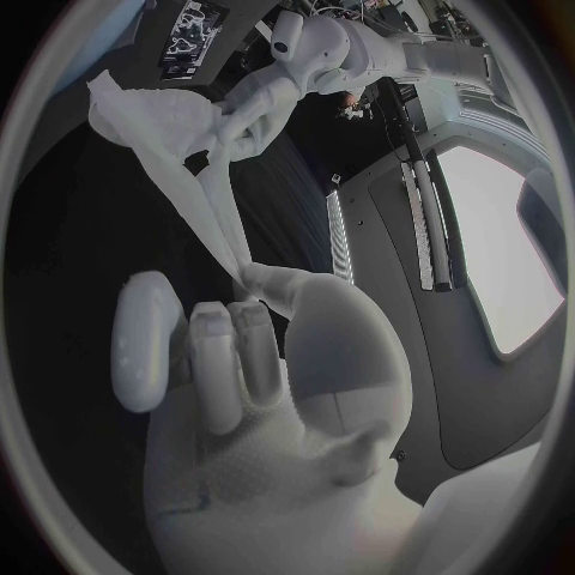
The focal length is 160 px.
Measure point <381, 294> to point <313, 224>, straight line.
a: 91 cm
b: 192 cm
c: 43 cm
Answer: a: 91 cm
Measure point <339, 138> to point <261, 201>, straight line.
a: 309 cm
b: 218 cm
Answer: b: 218 cm
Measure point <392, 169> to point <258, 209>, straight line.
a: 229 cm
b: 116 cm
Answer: a: 229 cm
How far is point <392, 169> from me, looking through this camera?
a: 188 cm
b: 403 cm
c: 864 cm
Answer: a: 188 cm
